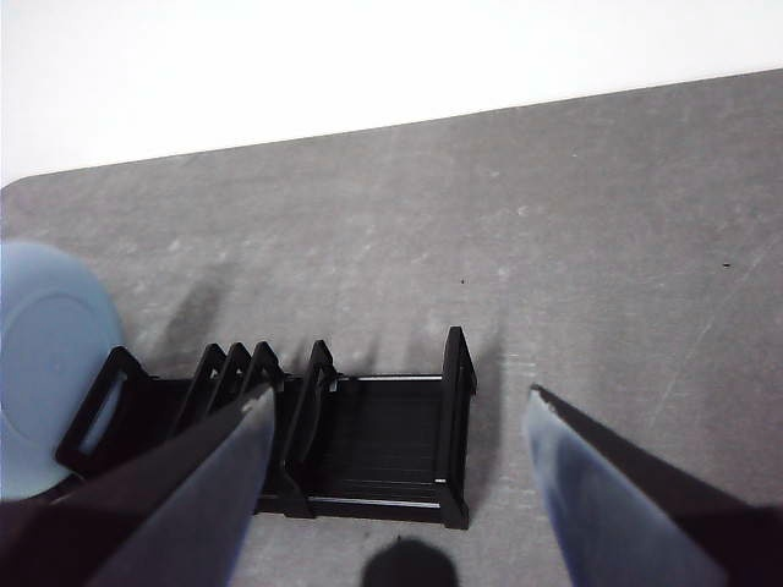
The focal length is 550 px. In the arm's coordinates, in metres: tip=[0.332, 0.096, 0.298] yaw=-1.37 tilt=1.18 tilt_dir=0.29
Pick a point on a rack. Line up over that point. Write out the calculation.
Rack: at (367, 440)
Where the gripper would land: below the picture
Error right in the picture ≈ -0.084 m
Error up in the picture ≈ 0.155 m
Picture right, in the arm's axes = (cos(yaw), sin(yaw)) = (cos(-1.37), sin(-1.37)) = (0.199, -0.980)
Picture up, in the arm's axes = (-sin(yaw), cos(yaw)) = (0.980, 0.199)
Move = error right * picture right + error up * picture up = -0.084 * (0.199, -0.980) + 0.155 * (0.980, 0.199) = (0.135, 0.113) m
New position = tip + move = (0.332, 0.096) + (0.135, 0.113) = (0.467, 0.209) m
Length of the move = sqrt(0.135^2 + 0.113^2) = 0.176 m
Lined up to begin with (within 0.02 m)? 0.176 >= 0.02, so no
